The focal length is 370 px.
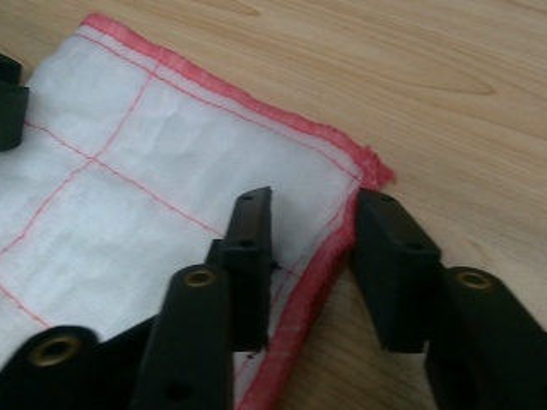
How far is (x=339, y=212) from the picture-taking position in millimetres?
98

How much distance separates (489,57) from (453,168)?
5.4cm

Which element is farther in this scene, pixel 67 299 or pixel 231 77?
pixel 231 77

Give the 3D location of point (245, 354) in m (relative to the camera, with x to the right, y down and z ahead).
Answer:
(-0.006, 0.034, 0.085)

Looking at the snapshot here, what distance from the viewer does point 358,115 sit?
13.3 centimetres

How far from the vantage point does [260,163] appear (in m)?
0.108

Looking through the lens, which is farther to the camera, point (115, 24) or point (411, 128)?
point (115, 24)

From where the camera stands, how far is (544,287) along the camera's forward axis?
0.103m

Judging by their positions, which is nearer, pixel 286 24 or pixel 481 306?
pixel 481 306

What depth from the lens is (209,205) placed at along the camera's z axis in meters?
0.100

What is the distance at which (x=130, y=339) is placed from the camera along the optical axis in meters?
0.062

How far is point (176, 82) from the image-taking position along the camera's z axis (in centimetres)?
14.1

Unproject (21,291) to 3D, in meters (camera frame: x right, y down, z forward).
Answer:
(-0.070, 0.024, 0.103)

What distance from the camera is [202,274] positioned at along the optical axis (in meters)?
0.069

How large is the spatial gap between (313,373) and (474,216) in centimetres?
6.8

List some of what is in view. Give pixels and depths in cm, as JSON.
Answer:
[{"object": "cloth", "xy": [129, 188], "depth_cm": 11.0}]

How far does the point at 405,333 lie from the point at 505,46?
0.127 metres

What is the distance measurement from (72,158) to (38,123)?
0.022 metres
